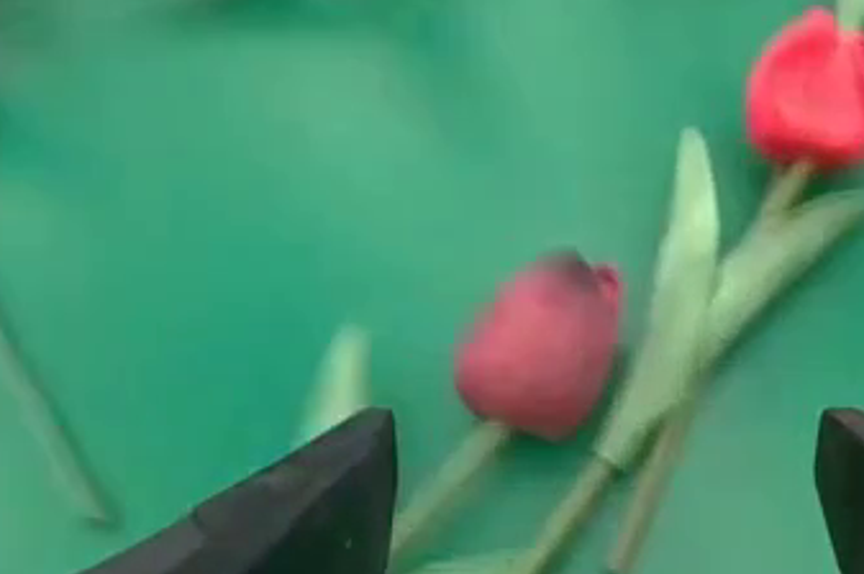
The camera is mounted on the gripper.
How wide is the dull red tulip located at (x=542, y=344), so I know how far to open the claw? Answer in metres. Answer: 0.033 m or so.
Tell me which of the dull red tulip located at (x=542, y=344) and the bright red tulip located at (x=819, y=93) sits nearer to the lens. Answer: The closer one is the dull red tulip.
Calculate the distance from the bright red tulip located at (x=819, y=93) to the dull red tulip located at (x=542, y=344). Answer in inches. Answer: Straight line: 4.2 in.
